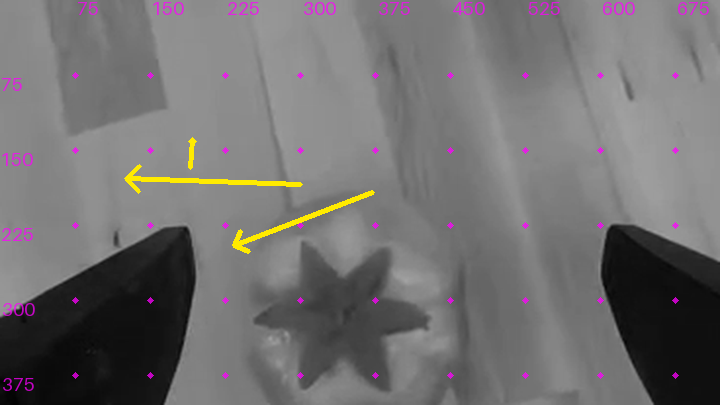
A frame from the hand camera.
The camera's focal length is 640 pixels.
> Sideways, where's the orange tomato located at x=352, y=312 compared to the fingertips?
Left 0.7 cm.
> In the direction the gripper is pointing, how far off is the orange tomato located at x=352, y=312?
Roughly 6.3 cm.
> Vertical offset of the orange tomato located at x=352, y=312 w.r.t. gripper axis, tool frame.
Down 5.5 cm.
